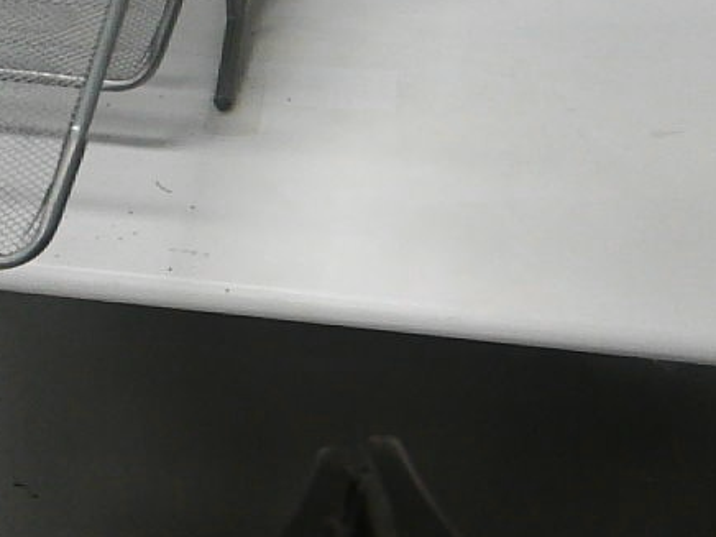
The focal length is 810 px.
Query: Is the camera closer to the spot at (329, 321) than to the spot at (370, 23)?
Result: yes
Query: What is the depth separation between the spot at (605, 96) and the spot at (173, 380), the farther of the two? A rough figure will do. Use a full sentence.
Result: The additional distance from the camera to the spot at (173, 380), beyond the spot at (605, 96), is 68 centimeters.
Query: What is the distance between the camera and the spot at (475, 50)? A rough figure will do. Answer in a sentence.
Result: The distance between the camera and the spot at (475, 50) comes out to 48 centimeters.
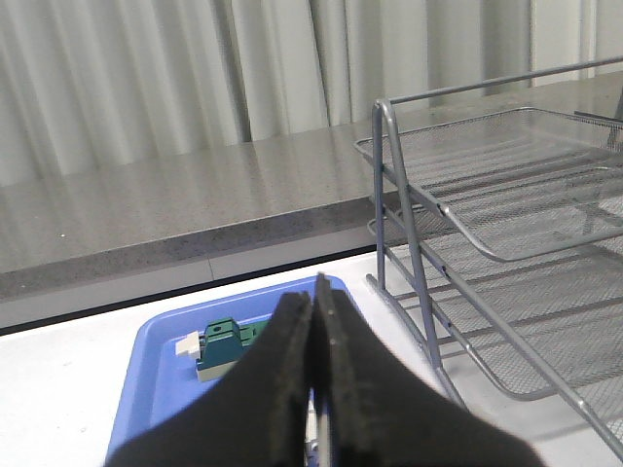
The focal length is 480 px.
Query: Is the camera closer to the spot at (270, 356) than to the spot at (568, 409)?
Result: yes
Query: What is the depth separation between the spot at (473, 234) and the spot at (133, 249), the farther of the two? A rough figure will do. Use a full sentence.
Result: The additional distance from the camera to the spot at (133, 249), beyond the spot at (473, 234), is 32 centimeters.
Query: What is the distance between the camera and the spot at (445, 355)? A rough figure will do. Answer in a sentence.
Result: The distance between the camera and the spot at (445, 355) comes out to 51 centimeters.
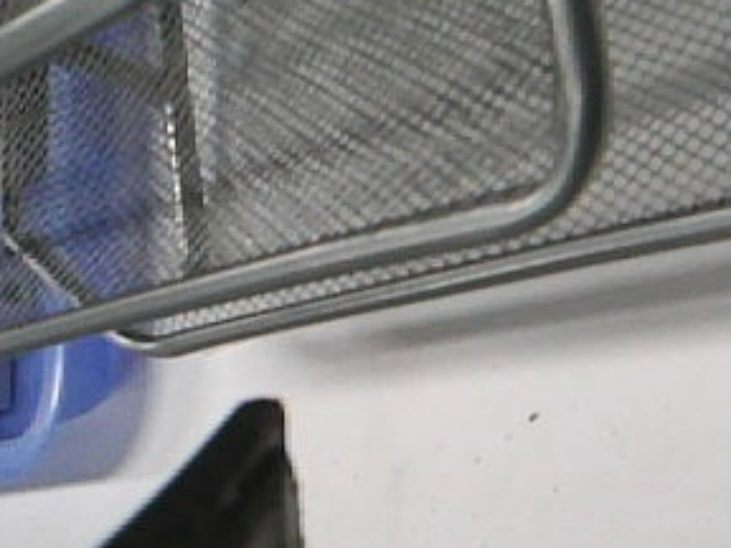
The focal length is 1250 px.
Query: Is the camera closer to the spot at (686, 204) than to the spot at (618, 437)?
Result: yes
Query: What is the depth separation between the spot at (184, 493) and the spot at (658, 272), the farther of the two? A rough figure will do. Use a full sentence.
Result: The additional distance from the camera to the spot at (658, 272), beyond the spot at (184, 493), is 18 centimeters.
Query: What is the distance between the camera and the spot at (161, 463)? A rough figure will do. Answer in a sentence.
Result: The distance between the camera and the spot at (161, 463) comes out to 44 centimeters.
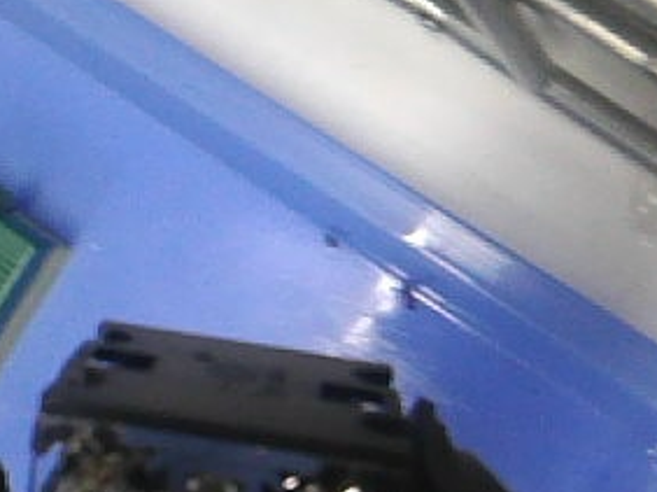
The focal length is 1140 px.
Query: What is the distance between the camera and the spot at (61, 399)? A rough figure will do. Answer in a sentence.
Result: The distance between the camera and the spot at (61, 399) comes out to 11 centimeters.
